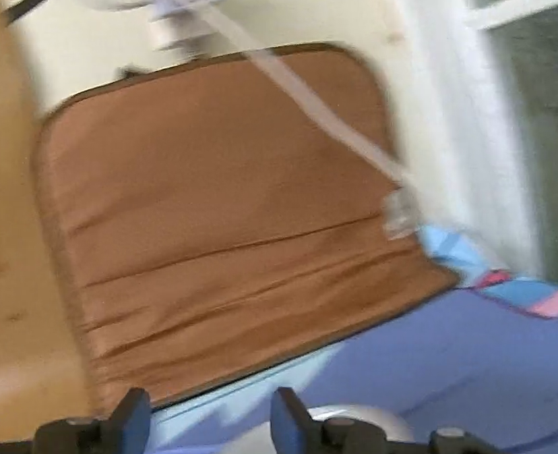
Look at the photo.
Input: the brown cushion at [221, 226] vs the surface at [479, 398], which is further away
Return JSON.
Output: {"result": "brown cushion at [221, 226]"}
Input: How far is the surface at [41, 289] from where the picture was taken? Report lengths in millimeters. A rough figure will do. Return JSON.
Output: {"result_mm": 477}
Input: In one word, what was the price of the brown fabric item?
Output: Unknown
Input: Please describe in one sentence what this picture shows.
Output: A slightly blurred view shows a brown padded fabric item with rounded upper corners and dark edging, standing against a pale surface beside blue fabric, with dark gripper fingers at the bottom edge.
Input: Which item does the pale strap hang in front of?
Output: The brown padded fabric item
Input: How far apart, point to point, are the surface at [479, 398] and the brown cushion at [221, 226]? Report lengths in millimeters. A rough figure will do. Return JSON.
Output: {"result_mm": 312}
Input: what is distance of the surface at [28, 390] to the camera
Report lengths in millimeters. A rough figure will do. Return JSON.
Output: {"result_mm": 467}
